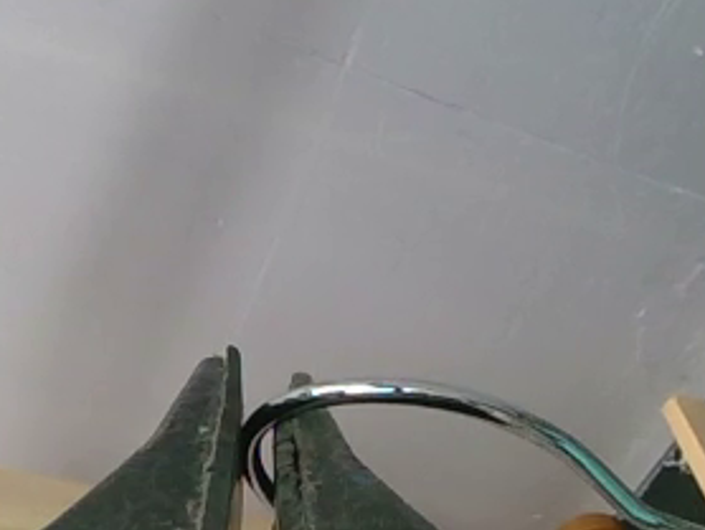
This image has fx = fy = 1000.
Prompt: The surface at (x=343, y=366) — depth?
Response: 51.5 cm from the camera.

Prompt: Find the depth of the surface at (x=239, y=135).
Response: About 43.7 cm.

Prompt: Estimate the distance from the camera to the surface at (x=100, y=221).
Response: 45.1 cm, roughly.

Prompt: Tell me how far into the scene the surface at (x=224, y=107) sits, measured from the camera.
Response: That's 42.9 cm.

